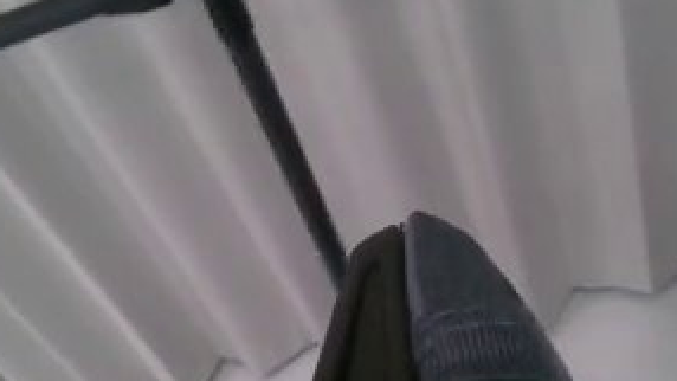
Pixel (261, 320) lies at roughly 64 in from the camera.
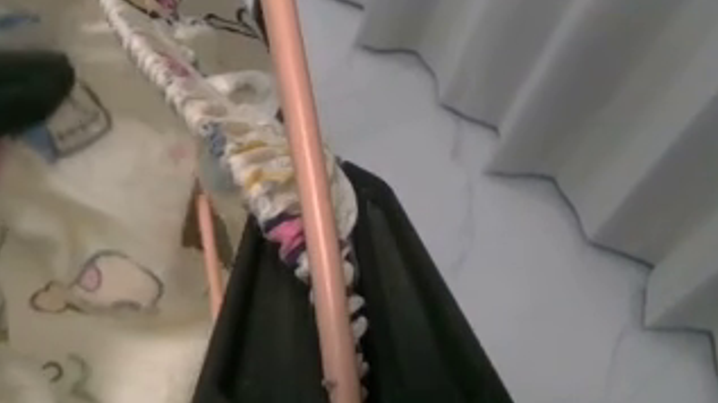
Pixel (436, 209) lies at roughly 58 in from the camera.
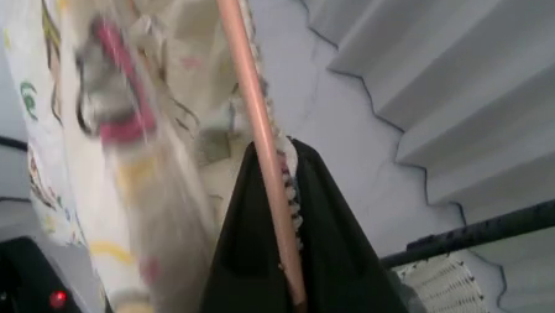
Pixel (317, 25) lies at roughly 61 in from the camera.
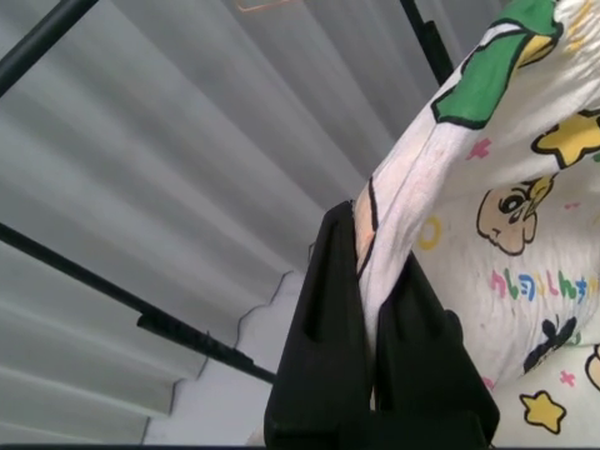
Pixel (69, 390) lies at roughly 55 in from the camera.
